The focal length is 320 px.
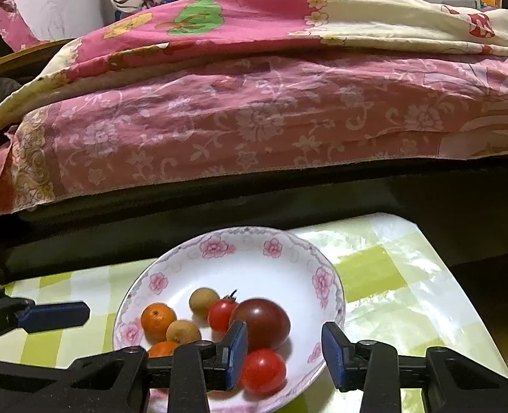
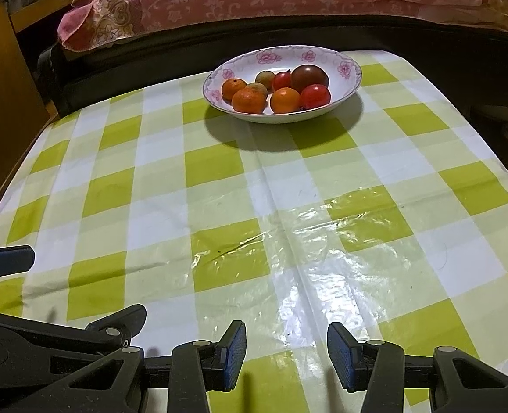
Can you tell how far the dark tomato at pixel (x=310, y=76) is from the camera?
Its depth is about 32.5 centimetres.
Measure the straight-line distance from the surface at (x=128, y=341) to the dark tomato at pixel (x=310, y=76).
roughly 29.9 centimetres
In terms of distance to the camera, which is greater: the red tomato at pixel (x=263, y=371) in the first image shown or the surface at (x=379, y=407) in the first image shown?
The red tomato at pixel (x=263, y=371) in the first image shown lies farther out.
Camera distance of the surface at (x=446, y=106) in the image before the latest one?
I'd estimate 27.5 centimetres.
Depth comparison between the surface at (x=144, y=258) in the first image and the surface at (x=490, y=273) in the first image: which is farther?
That would be the surface at (x=490, y=273) in the first image.
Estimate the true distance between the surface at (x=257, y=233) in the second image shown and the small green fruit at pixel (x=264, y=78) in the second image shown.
Close to 21.1 centimetres.
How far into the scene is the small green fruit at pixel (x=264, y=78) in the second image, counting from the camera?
Somewhere near 36.5 centimetres.
